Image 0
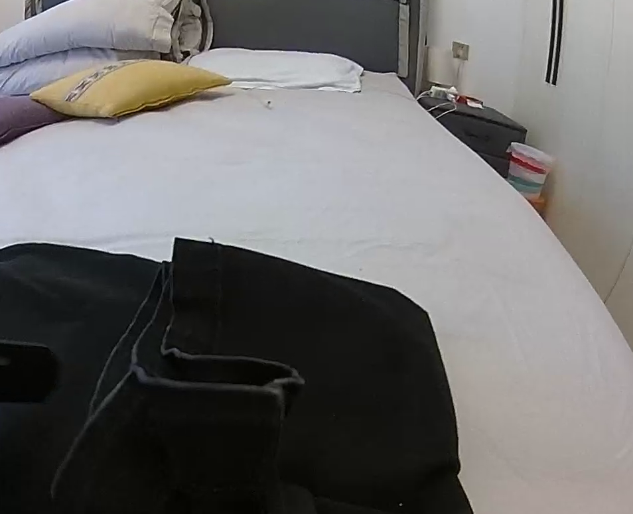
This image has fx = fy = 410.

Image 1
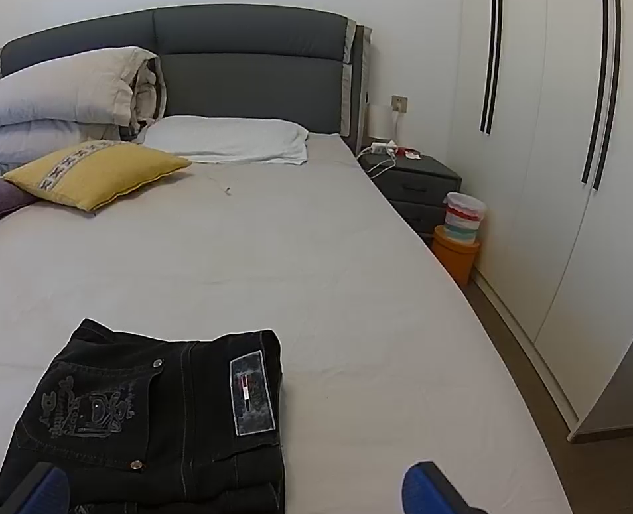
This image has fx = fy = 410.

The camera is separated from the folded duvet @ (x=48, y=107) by 113.0cm.
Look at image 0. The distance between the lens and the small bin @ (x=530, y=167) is 140.1cm.
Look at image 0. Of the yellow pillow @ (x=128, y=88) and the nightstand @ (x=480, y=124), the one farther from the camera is the nightstand.
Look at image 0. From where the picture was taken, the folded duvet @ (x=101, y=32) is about 106.5cm away.
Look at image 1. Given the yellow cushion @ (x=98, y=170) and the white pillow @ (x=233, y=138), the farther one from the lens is the white pillow.
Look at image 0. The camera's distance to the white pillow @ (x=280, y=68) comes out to 129.8cm.
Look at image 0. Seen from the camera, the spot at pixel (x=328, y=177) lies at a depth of 51.1cm.
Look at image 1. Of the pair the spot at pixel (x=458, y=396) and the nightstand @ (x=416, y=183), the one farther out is the nightstand @ (x=416, y=183).
